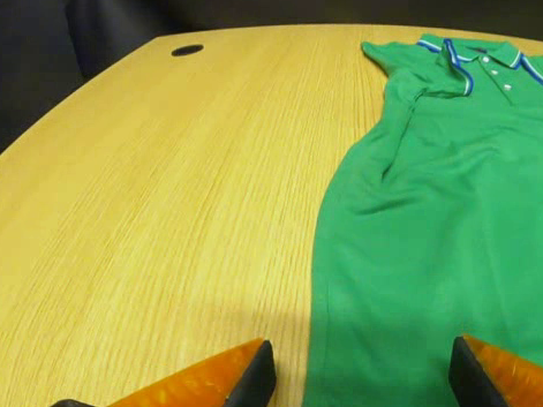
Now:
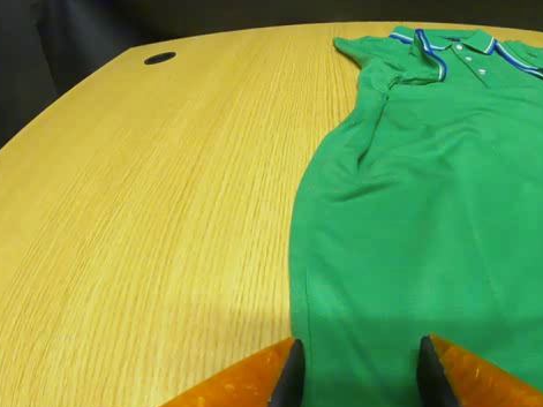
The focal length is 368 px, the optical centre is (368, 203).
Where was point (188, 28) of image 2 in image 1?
[217, 21]
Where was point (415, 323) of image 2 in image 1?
[428, 338]
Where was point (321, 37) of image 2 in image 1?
[349, 39]
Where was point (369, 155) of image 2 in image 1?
[393, 169]
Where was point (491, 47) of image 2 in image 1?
[518, 62]
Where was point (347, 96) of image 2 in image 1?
[374, 103]
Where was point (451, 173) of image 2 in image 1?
[471, 193]
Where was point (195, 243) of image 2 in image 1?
[220, 247]
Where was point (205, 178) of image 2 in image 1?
[232, 180]
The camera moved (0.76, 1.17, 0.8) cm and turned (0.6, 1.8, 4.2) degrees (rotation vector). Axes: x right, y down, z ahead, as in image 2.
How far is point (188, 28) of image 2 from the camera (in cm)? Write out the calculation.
Match in image 1: (217, 21)
Lens distortion: too large to triangulate
Estimated depth ≈ 56.2 cm
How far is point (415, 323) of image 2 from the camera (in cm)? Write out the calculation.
Match in image 1: (428, 338)
Lens distortion: too large to triangulate
Estimated depth ≈ 15.7 cm
